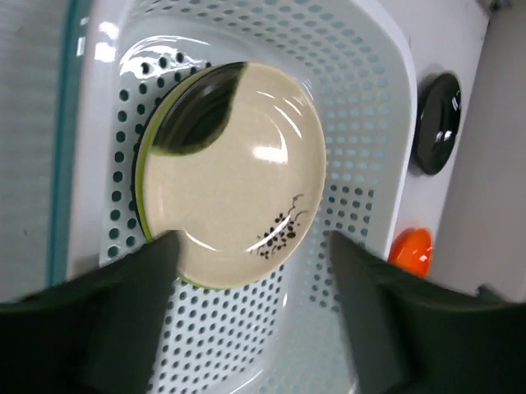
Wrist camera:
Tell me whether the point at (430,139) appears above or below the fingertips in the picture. Above
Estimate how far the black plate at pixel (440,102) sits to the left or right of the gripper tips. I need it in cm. 26.4 cm to the right
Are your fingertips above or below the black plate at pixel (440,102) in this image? Below
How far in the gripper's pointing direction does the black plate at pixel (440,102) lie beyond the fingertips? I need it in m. About 0.324 m
